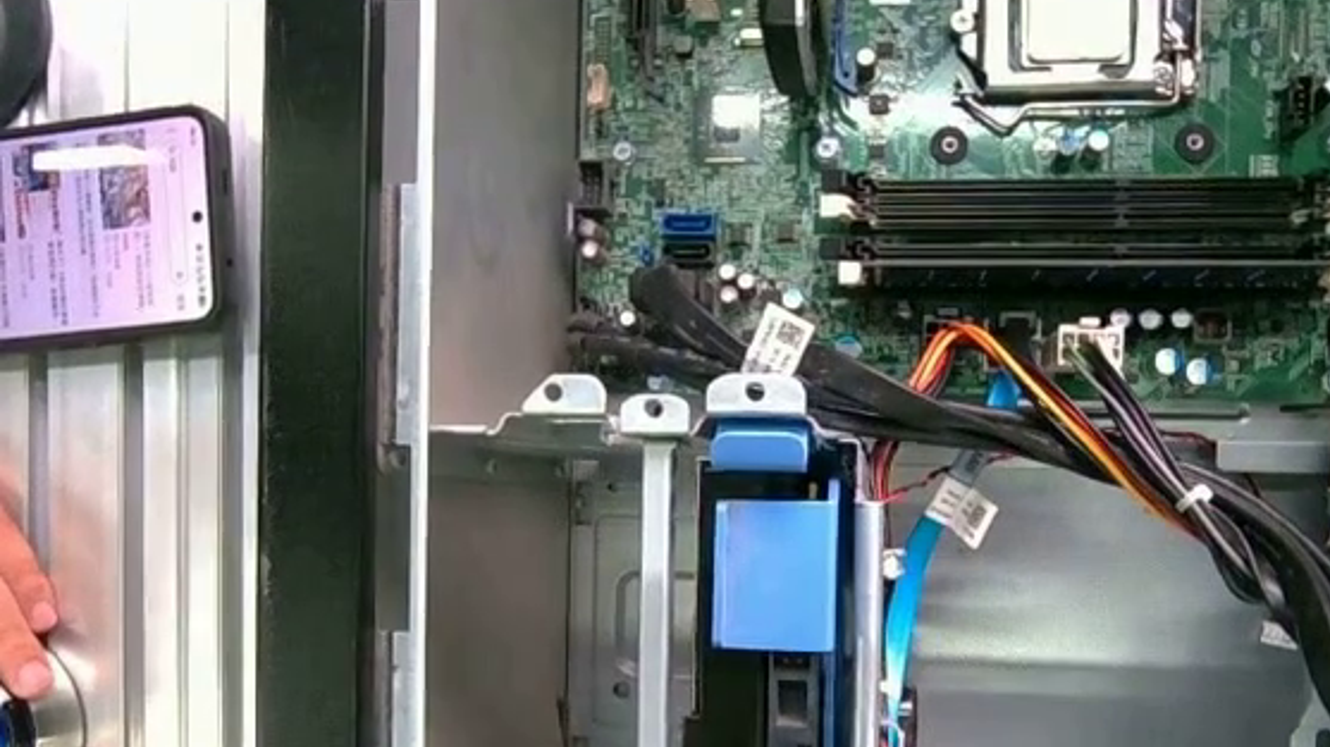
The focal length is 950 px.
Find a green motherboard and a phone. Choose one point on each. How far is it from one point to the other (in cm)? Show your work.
Green motherboard: at (693, 127), depth ≈ 30.8 cm
Phone: at (113, 211), depth ≈ 33.8 cm
Gap in the image plane ≈ 21.3 cm
Depth gap = 33.8 - 30.8 = 3.0 cm
Distance = sqrt(gap in the image plane^2 + depth gap^2) = sqrt(21.3^2 + 3.0^2) = 21.5 cm
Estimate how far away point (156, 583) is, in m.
0.352
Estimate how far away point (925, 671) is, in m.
0.320
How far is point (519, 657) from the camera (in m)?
0.273
